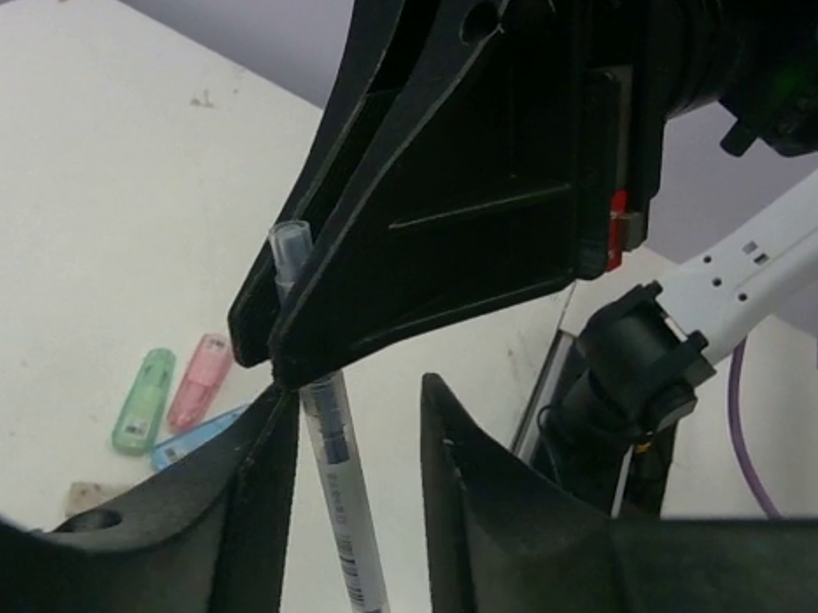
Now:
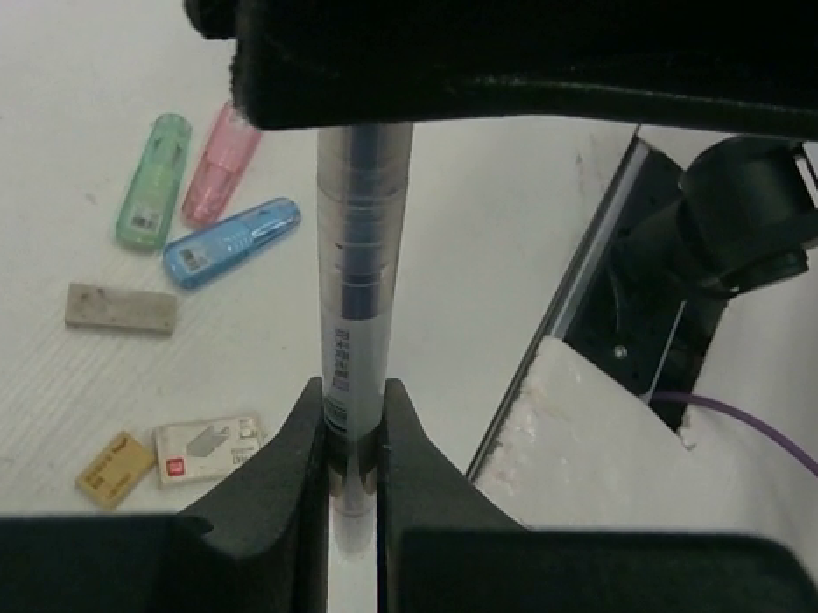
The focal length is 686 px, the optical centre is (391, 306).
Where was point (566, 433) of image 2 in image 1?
hidden
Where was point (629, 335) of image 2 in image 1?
[574, 490]
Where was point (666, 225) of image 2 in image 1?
[580, 386]
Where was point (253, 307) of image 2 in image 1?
hidden
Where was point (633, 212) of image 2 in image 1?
[563, 388]
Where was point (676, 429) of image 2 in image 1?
hidden
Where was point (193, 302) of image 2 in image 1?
hidden
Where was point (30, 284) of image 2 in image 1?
[40, 487]
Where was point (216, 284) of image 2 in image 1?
hidden
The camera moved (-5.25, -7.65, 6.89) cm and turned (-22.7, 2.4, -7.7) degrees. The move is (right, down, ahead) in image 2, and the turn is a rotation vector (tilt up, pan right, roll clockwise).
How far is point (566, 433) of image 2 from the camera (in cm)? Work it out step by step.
Match in image 1: hidden, so can't triangulate
Depth by eye ≈ 44.0 cm
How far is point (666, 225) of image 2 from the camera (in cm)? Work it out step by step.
Match in image 1: (580, 386)
Lens distortion: small
Without the rotation = (580, 386) rotated by (22.7, -2.4, 7.7) degrees = (560, 134)
Shift in x = 560 - 666 = -106 px
Pixels from centre = 560 - 391 = 169 px
Depth = (focal length × move right - pixels from centre × move ahead) / shift = (686 × (-5.25) - 169 × 6.89) / (-106) = (-3601.5 - 1164.41) / (-106) = -4765.91 / (-106) = 45.0 cm
